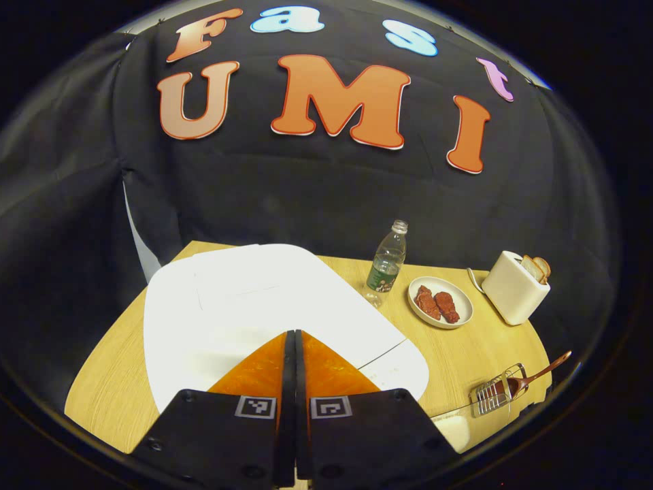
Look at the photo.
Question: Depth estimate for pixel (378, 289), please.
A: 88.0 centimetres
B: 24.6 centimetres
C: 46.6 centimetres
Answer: C: 46.6 centimetres

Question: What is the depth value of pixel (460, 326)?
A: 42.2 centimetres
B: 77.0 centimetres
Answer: A: 42.2 centimetres

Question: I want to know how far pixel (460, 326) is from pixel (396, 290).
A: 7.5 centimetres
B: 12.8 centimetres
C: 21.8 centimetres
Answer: C: 21.8 centimetres

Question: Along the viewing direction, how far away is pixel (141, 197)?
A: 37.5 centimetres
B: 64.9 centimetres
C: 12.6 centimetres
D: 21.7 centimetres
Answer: B: 64.9 centimetres

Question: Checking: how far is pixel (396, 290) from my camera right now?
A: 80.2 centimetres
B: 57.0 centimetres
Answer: B: 57.0 centimetres

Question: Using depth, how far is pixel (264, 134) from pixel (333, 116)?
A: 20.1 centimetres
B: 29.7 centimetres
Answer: A: 20.1 centimetres

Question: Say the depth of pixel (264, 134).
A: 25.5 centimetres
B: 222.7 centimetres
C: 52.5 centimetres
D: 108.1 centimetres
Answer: C: 52.5 centimetres

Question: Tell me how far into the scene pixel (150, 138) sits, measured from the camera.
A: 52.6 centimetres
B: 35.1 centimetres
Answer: A: 52.6 centimetres

